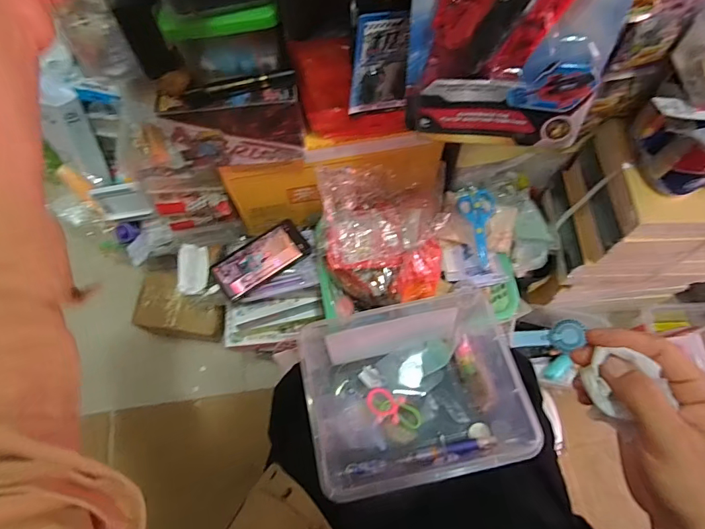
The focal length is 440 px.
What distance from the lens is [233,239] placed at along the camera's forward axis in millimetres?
840

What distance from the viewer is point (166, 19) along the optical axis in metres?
0.44

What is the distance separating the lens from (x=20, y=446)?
203 millimetres

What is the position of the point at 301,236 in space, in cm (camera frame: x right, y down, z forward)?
(-8.8, -4.9, 76.5)

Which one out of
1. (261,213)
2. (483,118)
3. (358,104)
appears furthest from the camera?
(261,213)

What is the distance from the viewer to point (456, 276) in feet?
2.34

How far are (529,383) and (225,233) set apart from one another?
587mm

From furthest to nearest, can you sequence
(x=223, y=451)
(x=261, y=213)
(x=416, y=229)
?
(x=223, y=451) > (x=261, y=213) > (x=416, y=229)

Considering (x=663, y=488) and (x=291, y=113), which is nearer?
(x=663, y=488)

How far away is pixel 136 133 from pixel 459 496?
1.873 ft

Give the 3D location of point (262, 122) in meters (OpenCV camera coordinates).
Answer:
(-0.108, -0.170, 0.527)

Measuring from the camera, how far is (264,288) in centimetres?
73.9

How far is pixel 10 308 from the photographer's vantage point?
21.1cm

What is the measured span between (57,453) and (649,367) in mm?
343

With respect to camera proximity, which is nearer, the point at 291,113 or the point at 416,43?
the point at 416,43

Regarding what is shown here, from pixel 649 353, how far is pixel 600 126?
48.0 centimetres

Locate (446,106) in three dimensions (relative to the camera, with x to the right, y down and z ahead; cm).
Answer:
(8.5, -14.4, 39.8)

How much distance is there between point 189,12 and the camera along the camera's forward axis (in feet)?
1.43

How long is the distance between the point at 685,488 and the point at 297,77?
496 millimetres

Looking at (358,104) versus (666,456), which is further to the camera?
(358,104)

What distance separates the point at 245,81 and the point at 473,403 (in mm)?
437

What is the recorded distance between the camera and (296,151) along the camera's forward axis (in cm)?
58.3

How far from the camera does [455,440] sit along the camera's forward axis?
0.45 meters
